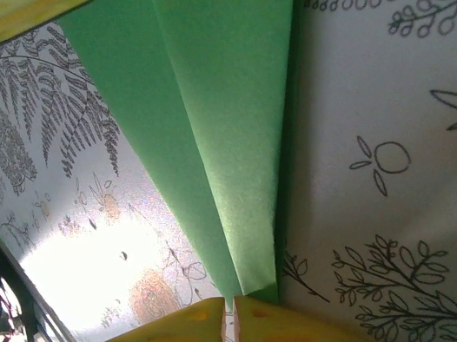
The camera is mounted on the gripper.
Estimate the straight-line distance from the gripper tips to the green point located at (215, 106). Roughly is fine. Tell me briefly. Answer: 2 in in a straight line.
